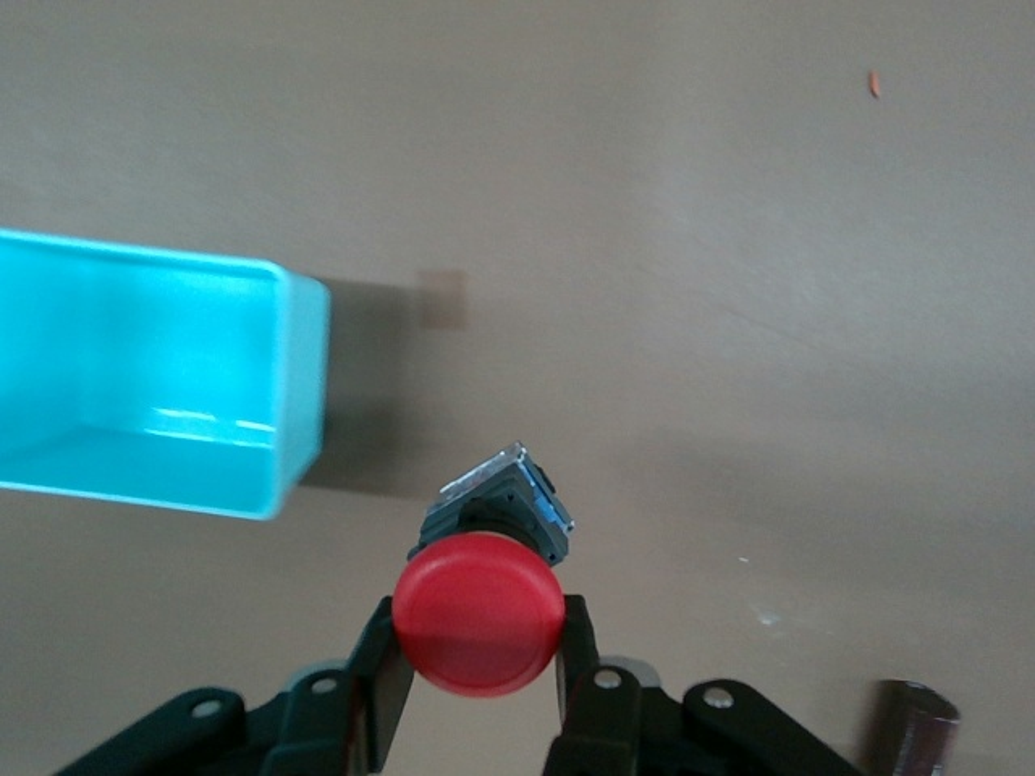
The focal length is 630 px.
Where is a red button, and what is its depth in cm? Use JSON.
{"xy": [479, 602], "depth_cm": 13.4}
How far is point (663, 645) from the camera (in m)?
0.344
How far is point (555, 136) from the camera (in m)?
0.300
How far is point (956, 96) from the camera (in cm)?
29.2
